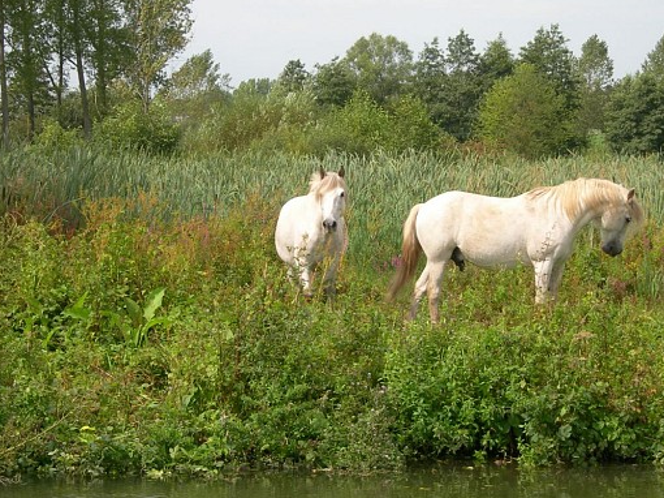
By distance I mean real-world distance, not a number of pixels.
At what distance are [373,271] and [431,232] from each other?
271 centimetres

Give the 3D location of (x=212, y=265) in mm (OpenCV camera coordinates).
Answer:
(-1303, 178, 13117)

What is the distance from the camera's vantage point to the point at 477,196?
42.2ft

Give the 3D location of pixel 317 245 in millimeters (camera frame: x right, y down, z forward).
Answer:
(-158, -35, 12654)

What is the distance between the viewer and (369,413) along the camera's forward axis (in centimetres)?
841

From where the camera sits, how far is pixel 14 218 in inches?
521

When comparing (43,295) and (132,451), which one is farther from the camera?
(43,295)

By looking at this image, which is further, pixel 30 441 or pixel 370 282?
pixel 370 282

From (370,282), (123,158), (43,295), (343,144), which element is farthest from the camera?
(343,144)

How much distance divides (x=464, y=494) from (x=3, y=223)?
7.68 meters

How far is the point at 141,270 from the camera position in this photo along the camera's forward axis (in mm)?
12342

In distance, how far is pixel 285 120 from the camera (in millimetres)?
39423

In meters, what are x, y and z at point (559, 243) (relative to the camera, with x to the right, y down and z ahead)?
(2.34, -0.06, 12.22)

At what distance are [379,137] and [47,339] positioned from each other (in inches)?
935

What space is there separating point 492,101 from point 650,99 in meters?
14.1

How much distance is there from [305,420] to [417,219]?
4660 mm

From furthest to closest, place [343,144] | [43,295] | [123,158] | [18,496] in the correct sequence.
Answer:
[343,144]
[123,158]
[43,295]
[18,496]

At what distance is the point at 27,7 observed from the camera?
55628mm

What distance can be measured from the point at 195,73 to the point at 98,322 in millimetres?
58535

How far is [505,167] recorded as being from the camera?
63.6 feet

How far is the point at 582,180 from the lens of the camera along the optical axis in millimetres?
12395

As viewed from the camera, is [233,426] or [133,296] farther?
[133,296]

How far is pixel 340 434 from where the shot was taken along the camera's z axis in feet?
27.8
